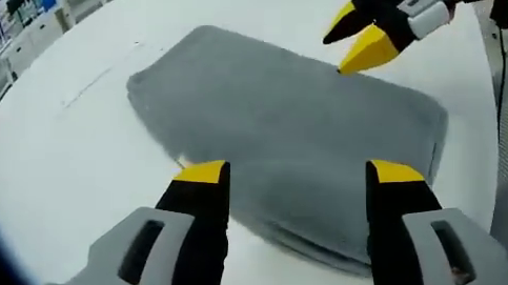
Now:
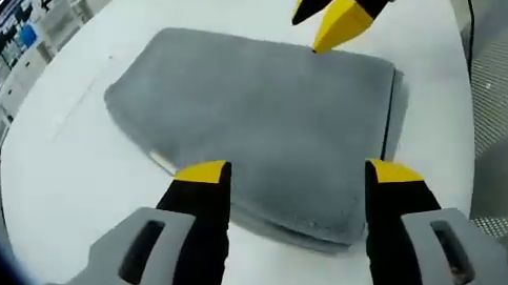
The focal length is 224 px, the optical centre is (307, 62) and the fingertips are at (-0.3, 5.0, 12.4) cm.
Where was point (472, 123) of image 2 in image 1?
[497, 161]
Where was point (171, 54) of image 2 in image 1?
[205, 52]
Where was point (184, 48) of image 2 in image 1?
[218, 49]
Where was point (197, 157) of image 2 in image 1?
[209, 158]
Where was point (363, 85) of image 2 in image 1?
[388, 112]
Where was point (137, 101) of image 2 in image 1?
[161, 94]
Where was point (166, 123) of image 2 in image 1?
[187, 122]
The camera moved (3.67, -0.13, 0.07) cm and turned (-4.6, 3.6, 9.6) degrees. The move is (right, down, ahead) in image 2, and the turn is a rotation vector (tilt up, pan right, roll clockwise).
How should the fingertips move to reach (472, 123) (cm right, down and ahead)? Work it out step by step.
Same point in image 1: (497, 161)
Lens distortion: too large to triangulate
Estimated depth ≈ 16.8 cm
Right of the camera ≈ 16.1 cm
Down from the camera ≈ 5.9 cm
From the fingertips = (right, down, depth) - fingertips = (16.1, 5.9, 16.8) - (-0.3, 5.0, 12.4) = (16.4, 0.9, 4.4) cm
Would the fingertips close on that exact spot? no
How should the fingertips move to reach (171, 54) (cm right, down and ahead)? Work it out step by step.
Same point in image 1: (205, 52)
Lens distortion: too large to triangulate
Estimated depth ≈ 29.1 cm
Right of the camera ≈ -20.4 cm
Down from the camera ≈ -1.3 cm
From the fingertips = (right, down, depth) - fingertips = (-20.4, -1.3, 29.1) - (-0.3, 5.0, 12.4) = (-20.1, -6.3, 16.7) cm
Would the fingertips close on that exact spot? no
